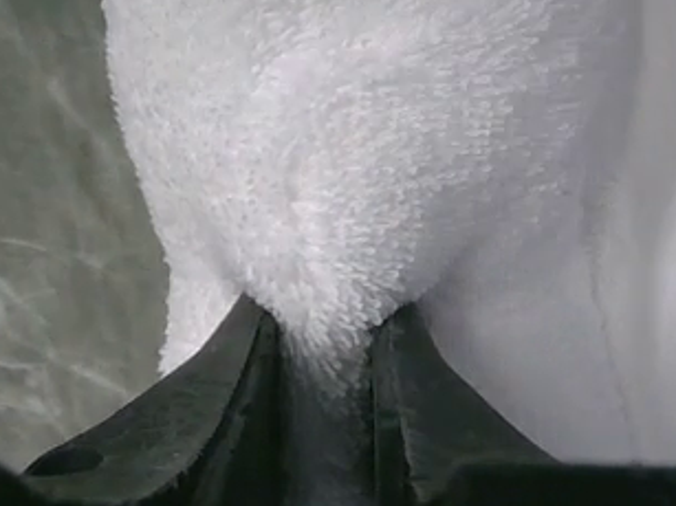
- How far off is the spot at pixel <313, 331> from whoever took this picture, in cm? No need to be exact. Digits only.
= 12
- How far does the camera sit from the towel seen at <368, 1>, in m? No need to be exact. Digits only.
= 0.12
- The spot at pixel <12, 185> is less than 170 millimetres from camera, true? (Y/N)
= N
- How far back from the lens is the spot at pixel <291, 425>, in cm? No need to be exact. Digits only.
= 13
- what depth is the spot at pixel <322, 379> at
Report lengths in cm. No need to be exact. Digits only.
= 12
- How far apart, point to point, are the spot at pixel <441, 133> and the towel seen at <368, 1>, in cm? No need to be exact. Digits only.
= 2
